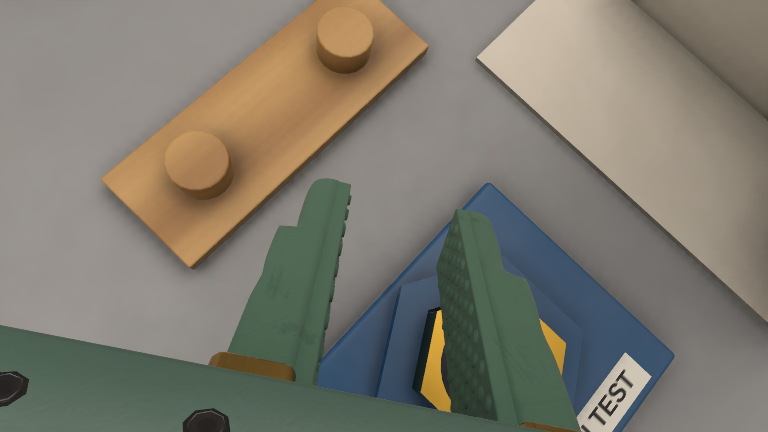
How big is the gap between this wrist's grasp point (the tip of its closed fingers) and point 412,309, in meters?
0.06

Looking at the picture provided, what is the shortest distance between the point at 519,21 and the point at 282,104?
0.395 feet

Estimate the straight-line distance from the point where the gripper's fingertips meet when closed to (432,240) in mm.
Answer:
69

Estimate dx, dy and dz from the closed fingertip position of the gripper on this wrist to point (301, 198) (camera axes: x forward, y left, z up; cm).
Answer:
(7.4, 3.8, 1.0)

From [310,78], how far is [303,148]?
3.2cm

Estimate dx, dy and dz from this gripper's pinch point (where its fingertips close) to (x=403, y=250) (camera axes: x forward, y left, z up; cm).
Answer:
(7.5, -0.5, -1.2)

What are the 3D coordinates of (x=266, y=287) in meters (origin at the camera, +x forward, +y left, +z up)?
(0.099, 0.021, -0.013)

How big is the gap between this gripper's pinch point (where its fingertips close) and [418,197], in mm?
83

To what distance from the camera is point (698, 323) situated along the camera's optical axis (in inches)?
9.39

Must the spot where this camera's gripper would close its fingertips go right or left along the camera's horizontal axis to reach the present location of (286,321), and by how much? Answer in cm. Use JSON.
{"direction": "left", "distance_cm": 2.0}

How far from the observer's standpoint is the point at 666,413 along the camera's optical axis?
0.746ft

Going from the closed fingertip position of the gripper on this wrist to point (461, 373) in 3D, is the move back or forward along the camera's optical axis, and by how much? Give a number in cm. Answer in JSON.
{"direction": "back", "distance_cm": 4.4}

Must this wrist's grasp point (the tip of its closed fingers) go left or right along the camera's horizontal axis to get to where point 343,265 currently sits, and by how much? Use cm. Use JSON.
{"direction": "left", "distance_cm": 2.0}

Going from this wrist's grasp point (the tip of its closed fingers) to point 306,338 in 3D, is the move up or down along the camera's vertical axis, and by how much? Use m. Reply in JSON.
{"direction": "down", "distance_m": 0.018}

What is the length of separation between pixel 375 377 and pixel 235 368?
5.27 inches

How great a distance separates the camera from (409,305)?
0.20m

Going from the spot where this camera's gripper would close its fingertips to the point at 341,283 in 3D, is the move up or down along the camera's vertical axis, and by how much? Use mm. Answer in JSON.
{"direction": "down", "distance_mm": 25}

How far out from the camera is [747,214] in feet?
0.82

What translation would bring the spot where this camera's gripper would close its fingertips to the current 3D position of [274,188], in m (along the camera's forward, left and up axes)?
(0.066, 0.047, 0.014)

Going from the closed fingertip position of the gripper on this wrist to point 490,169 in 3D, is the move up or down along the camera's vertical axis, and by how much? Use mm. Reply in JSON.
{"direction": "up", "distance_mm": 24}
